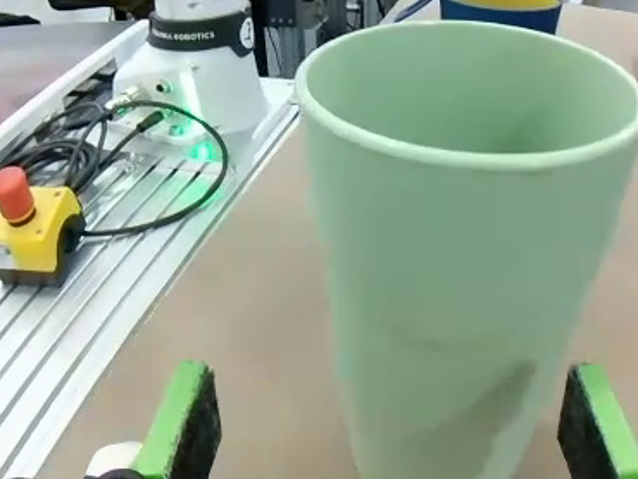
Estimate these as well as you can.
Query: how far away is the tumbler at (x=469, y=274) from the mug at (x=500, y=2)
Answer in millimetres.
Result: I get 291 mm.
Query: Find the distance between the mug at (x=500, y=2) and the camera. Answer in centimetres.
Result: Somewhere near 36.2 cm.
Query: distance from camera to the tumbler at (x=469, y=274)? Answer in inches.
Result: Looks like 5.2 in.
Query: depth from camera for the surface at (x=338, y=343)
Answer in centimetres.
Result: Close to 18.6 cm.
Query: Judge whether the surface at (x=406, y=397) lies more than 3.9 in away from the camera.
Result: Yes.
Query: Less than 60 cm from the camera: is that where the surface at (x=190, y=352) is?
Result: Yes.
